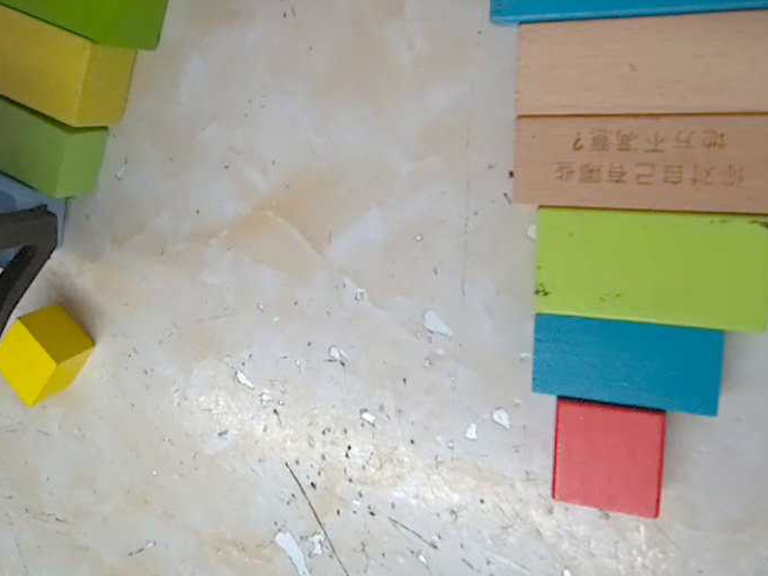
Counting items across the picture from one side, which side, left or right, should you count from for the plain tan bar at 671,63 to be counted after the shorter column?

Left.

Suppose a pointer is wrongly resting on the engraved tan bar at 664,164 instead of the shorter column. To fix it, should it slide left or right in the picture?

Left.

If someone looks at this photo as it is, which side, right or left, should they search for the plain tan bar at 671,63?

Right.

To tow the engraved tan bar at 664,164 further from the centre of the photo, which side of it should the rope be tied to, left or right?

Right.

In pixel coordinates, is x of the loose yellow cube at 43,354 minus x of the red cube at 608,455 negative or positive?

Negative.

Moving the center of a region of interest from the green bar at 653,268 over to the loose yellow cube at 43,354, is the horizontal move to the left or right?

Left.

